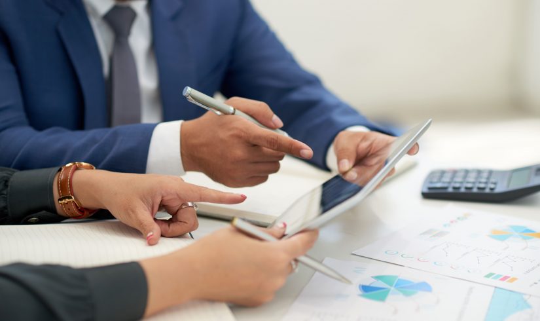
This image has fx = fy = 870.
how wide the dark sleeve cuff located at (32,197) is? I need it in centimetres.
~6.6 cm
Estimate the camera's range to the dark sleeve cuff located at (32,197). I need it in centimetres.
~107.2 cm
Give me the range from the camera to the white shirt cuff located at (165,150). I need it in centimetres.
~116.9 cm
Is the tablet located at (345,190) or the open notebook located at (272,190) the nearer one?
the tablet
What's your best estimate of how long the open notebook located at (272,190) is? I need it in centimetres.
~30.5 cm
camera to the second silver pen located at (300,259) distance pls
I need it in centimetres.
~89.8 cm
